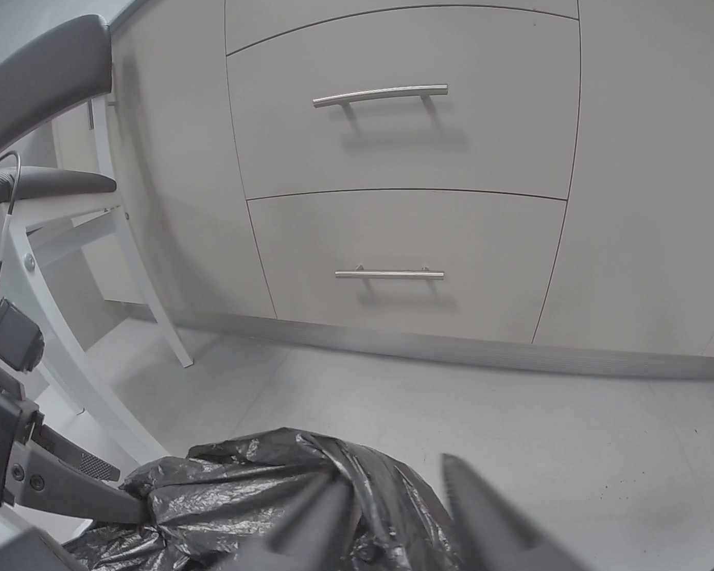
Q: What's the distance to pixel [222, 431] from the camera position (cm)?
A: Roughly 41.2cm.
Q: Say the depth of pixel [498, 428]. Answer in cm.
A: Roughly 34.6cm.
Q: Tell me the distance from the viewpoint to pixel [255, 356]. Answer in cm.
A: Roughly 58.9cm.
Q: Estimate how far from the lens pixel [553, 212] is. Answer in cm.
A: Roughly 27.0cm.
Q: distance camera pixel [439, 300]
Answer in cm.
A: Roughly 37.8cm.
